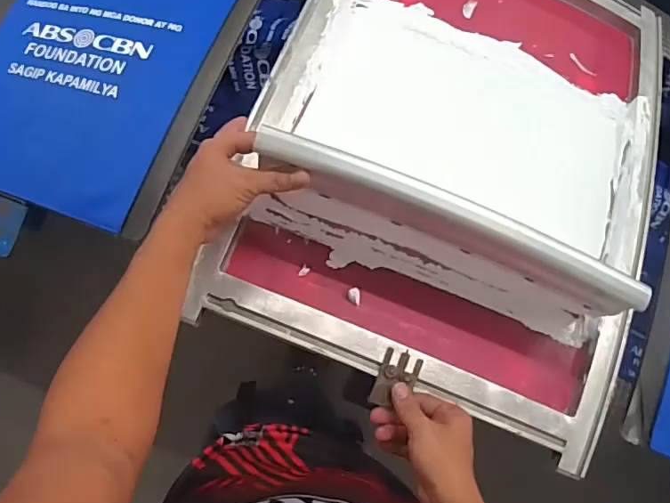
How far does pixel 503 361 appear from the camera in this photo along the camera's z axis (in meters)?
0.566

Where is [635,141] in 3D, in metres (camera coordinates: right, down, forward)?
(0.393, -0.151, 0.624)

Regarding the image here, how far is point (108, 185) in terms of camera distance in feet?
1.956

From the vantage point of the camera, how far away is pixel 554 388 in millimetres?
562

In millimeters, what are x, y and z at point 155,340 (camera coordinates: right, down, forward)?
(-136, 67, 398)

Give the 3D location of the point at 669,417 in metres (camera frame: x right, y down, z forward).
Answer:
(0.428, 0.184, 0.569)

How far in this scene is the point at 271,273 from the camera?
56.0 centimetres

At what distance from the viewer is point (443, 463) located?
43.7 centimetres

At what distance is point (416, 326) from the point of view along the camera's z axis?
1.837ft

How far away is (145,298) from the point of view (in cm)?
40.3

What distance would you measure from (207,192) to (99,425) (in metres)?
0.215

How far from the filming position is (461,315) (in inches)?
22.58

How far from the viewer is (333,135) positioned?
61.3cm
